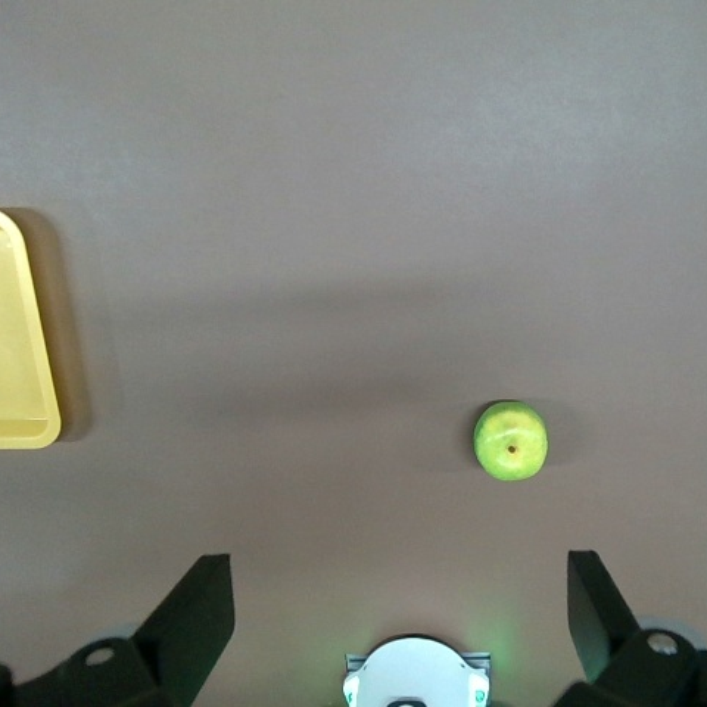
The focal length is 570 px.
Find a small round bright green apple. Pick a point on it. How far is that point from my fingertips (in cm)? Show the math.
Where the fingertips would meet: at (400, 563), depth ≈ 16.4 cm
Small round bright green apple: at (511, 442), depth ≈ 57.4 cm
Ahead = object depth - fingertip depth = 57.4 - 16.4 = 41.0 cm
Right of the fingertips ≈ 8.5 cm
Down from the fingertips ≈ 2.8 cm
Total distance = √(ahead² + right² + down²) = √(41.0² + 8.5² + 2.8²) = 42.0 cm
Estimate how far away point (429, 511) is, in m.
0.671
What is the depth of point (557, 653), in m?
0.721
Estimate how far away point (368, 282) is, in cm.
59.8
